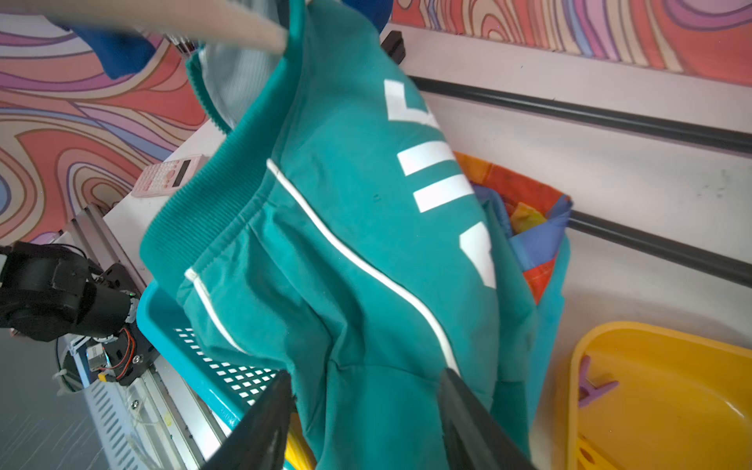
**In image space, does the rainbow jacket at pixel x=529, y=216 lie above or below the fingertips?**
Above.

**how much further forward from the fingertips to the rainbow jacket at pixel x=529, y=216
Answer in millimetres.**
Approx. 138 millimetres.

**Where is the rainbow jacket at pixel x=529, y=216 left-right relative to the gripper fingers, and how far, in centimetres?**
13.5 centimetres to the right.

